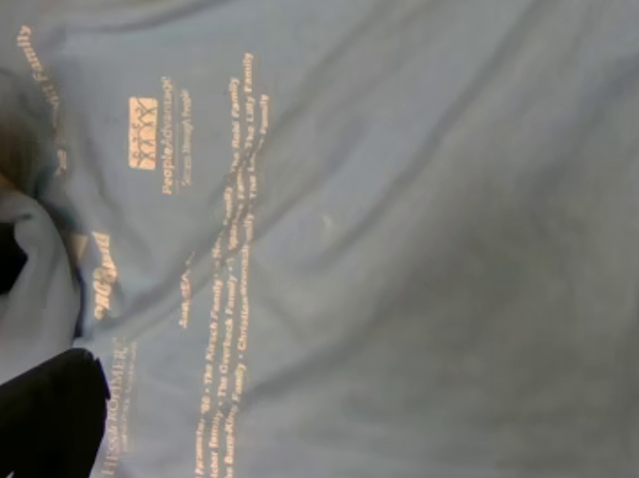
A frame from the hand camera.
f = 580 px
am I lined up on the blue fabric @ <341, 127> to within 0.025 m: no
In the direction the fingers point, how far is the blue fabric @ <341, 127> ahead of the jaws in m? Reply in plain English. Approximately 0.218 m.
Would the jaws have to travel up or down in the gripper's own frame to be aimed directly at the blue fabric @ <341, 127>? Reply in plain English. Move down.
